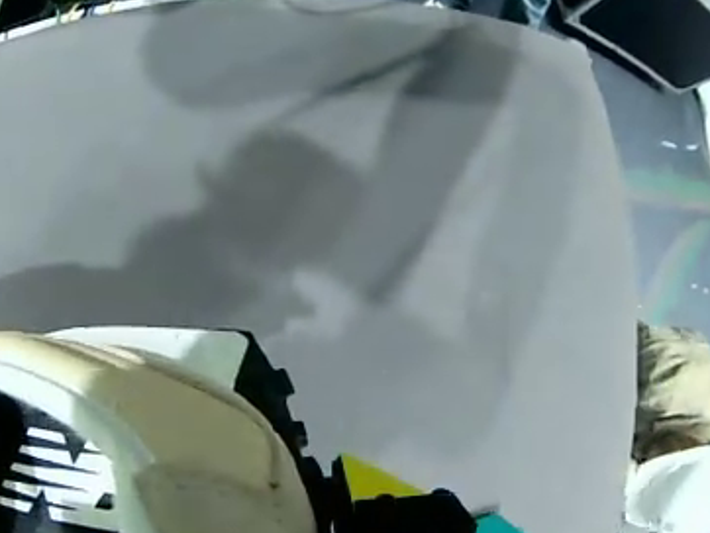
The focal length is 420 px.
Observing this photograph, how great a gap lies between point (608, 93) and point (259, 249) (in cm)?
207.2

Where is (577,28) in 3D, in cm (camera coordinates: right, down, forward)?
(105.7, -113.7, 150.9)

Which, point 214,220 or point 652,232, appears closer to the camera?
point 214,220

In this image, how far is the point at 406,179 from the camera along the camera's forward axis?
0.414m

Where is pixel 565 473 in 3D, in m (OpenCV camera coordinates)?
(0.287, 0.264, 0.450)

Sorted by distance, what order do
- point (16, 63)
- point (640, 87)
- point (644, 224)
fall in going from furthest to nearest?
point (640, 87), point (644, 224), point (16, 63)

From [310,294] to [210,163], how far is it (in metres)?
0.154

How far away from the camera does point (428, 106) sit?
0.429 meters

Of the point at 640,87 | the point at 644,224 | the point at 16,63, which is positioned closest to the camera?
the point at 16,63

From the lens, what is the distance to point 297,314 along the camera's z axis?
1.218 ft

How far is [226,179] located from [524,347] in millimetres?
363

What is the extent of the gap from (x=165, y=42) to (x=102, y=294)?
0.265m

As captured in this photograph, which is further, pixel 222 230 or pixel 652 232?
pixel 652 232

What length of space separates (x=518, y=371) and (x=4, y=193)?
58.1 centimetres

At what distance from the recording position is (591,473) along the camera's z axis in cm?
46.5

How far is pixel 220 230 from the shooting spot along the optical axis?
1.175 ft

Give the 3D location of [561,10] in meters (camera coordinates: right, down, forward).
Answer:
(0.974, -1.204, 1.483)

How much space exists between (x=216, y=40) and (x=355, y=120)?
0.170m

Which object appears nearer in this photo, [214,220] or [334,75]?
[214,220]

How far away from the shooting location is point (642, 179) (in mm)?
1672

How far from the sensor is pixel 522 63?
1.572 feet

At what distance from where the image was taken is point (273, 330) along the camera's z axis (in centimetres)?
36.4

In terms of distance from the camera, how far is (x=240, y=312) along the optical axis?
0.357 meters
